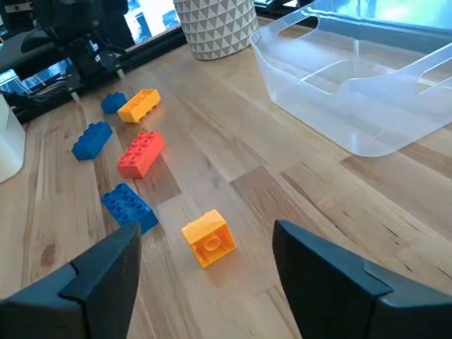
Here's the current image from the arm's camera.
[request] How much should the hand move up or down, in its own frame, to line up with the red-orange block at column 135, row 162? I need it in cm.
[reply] 5.9 cm down.
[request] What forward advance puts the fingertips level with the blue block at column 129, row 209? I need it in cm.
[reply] 18.6 cm.
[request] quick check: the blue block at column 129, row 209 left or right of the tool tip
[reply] Left.
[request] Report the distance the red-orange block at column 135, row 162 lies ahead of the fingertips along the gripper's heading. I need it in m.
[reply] 0.258 m.
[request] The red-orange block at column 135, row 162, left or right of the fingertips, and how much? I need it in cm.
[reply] 6.1 cm to the left.
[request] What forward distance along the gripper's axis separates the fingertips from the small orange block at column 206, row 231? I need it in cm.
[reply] 11.7 cm.
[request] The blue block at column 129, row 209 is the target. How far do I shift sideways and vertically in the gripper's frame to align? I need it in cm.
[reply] 6.0 cm to the left; 8.2 cm down.
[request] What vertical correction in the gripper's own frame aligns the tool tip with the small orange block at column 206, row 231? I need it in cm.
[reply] 6.8 cm down.
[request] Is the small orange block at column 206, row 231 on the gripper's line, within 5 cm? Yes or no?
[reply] No.
